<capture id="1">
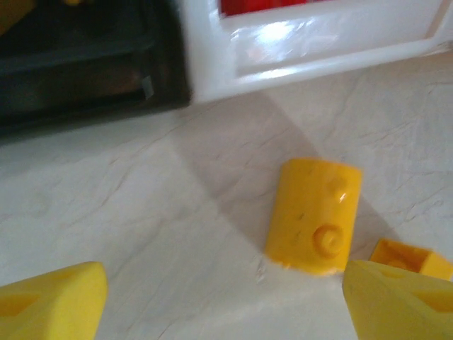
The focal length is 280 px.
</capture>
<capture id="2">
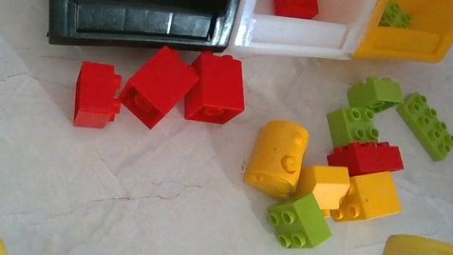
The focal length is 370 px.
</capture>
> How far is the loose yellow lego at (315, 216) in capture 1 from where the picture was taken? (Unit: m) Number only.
0.113
